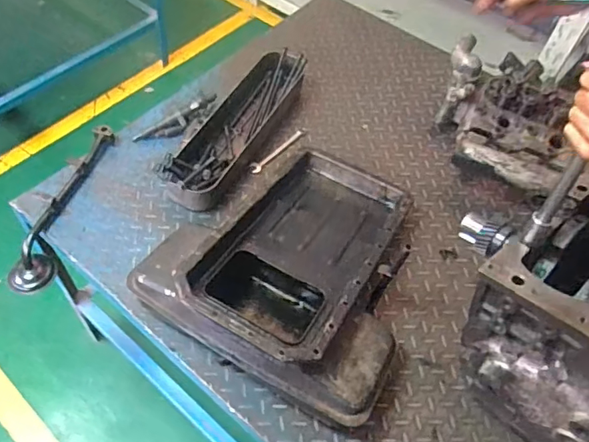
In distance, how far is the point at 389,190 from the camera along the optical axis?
1041mm

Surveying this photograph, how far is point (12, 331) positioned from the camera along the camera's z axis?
57.20 inches

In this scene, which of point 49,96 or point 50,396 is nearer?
point 50,396

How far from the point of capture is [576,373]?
2.100 ft

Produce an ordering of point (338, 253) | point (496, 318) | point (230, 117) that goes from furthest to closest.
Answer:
point (230, 117)
point (338, 253)
point (496, 318)

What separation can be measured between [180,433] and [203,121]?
0.828 meters

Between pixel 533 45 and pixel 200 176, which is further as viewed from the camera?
pixel 533 45

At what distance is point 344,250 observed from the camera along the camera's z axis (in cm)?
93.1

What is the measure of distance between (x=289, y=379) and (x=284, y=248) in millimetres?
237

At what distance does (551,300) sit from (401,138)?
0.608 metres

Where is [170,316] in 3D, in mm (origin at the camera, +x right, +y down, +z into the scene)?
(-198, 152, 808)

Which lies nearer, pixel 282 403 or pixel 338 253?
pixel 282 403

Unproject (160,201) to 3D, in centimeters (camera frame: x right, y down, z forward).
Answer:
(-26.6, -3.8, 99.9)

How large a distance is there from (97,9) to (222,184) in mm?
1148

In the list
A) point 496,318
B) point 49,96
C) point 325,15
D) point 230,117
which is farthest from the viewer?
point 49,96

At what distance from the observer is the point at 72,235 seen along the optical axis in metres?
0.938

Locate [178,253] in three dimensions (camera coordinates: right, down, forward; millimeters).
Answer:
(-194, 53, 843)

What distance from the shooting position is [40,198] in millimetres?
919

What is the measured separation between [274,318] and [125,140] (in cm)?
49.6

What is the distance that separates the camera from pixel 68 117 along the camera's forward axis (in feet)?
6.195

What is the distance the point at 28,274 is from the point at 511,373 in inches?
32.18

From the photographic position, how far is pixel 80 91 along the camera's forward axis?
73.07 inches

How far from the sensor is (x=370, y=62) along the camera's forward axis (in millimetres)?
1274
